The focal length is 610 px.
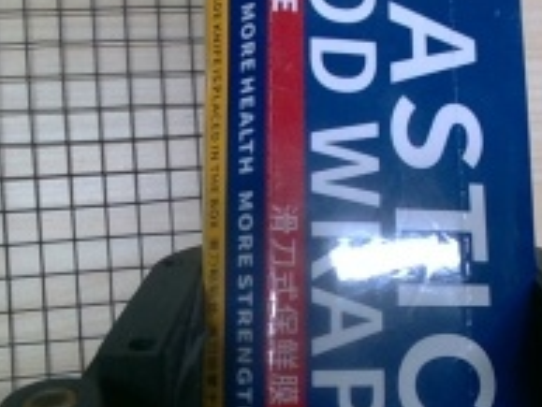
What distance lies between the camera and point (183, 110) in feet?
0.833

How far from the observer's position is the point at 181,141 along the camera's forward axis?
253 mm

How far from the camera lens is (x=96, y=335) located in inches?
9.55

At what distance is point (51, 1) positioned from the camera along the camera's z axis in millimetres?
253

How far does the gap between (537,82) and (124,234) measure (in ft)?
0.624

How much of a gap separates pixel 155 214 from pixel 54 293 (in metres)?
0.050

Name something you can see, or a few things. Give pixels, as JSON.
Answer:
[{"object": "box", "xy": [383, 265]}]

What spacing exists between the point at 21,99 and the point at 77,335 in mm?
95

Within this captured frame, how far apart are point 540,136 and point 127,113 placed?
0.583 feet

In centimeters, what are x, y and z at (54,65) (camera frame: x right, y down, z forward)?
(-8.5, -5.4, 25.0)

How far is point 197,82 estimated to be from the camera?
0.838 ft

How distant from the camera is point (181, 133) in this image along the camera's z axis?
25.3cm

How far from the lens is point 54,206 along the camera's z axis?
0.806 feet

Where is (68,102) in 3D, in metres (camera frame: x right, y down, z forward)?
(-0.080, -0.039, 0.249)

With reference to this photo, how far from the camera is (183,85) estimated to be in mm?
255
